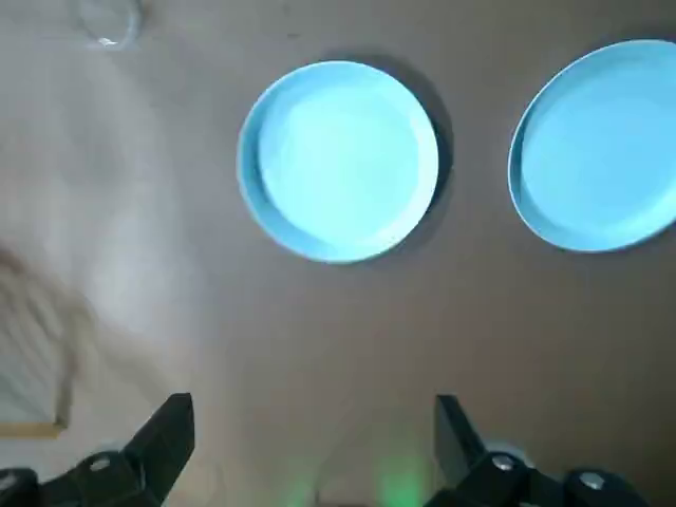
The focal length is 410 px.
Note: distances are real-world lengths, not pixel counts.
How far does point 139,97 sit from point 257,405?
375 mm

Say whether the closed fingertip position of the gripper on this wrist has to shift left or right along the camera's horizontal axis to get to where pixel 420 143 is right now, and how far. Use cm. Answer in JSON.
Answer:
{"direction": "right", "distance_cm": 8.4}

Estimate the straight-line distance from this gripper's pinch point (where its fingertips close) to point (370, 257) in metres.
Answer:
0.274

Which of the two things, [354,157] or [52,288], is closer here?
[354,157]

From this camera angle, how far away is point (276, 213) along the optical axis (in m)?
0.416

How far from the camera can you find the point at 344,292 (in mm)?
450

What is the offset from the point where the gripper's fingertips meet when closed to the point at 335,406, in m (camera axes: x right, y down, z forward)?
(0.003, 0.135, 0.359)

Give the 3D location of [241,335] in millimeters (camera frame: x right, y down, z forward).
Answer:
(-115, 94, 478)

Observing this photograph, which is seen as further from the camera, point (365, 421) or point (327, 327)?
point (365, 421)

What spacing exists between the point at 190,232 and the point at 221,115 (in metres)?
0.126

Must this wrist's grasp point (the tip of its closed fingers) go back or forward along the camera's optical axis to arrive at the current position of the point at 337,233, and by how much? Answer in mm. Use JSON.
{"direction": "forward", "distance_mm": 267}

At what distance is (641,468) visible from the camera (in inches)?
20.95

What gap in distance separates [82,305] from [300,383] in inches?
10.65

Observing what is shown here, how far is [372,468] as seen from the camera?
21.85 inches

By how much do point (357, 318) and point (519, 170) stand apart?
22.7 cm

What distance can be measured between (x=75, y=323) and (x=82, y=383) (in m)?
0.092

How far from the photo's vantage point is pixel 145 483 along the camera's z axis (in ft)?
0.341

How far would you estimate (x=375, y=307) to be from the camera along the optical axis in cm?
45.6

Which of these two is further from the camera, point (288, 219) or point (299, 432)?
point (299, 432)

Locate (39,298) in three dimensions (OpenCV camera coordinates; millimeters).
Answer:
(-346, 50, 469)

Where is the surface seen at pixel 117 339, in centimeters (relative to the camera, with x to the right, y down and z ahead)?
(-26.6, 10.1, 48.7)

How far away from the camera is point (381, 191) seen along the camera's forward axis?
402mm

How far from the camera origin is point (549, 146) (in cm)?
38.0

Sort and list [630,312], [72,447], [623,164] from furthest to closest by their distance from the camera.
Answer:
[72,447] > [630,312] > [623,164]

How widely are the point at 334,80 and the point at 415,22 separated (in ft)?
0.273

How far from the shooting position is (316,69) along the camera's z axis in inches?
14.02

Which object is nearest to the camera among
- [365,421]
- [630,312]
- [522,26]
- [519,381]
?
[522,26]
